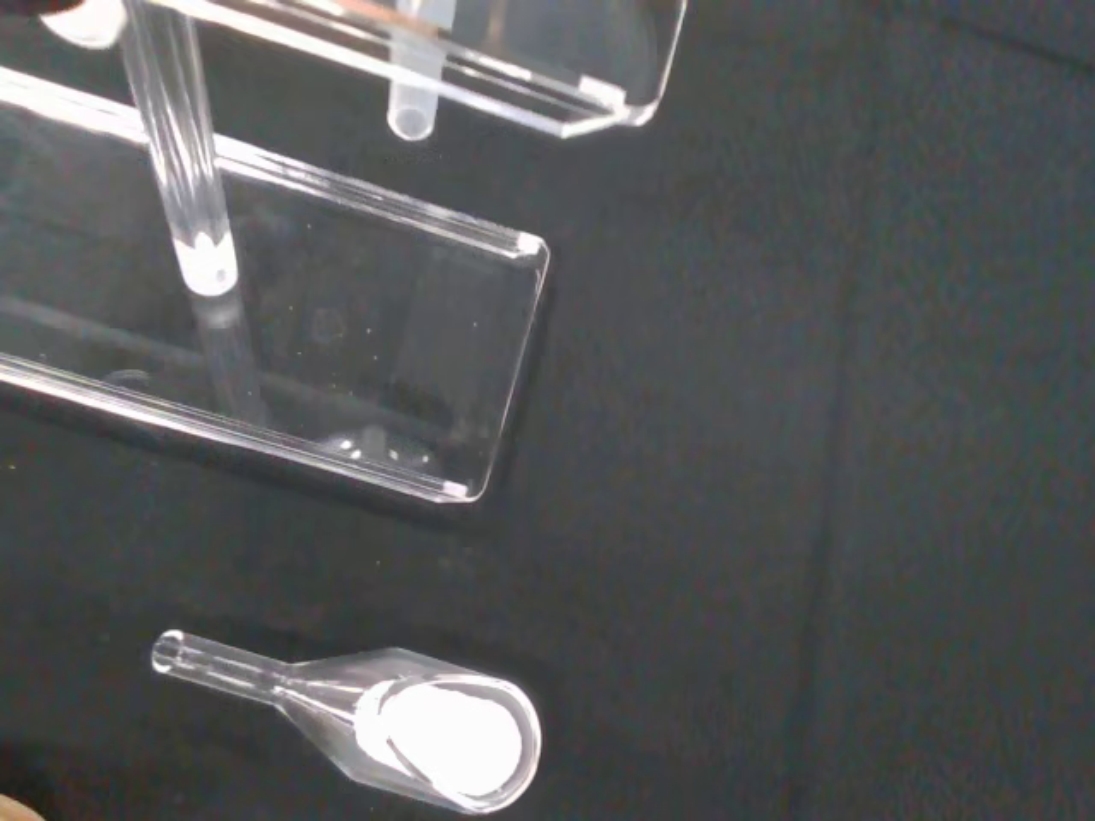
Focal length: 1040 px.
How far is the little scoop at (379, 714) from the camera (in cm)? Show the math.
Real size ≈ 10.9 cm
Opposite edges: (155, 647), (538, 763)
Size in pixels = sqrt((538 - 155)^2 + (763 - 647)^2) = 400 px
Distance from the camera = focal length * real size / size in pixels = 1040 * 10.9 / 400 = 28.3 cm
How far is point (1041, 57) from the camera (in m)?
0.436
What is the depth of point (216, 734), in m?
0.284
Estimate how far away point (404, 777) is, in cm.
27.9
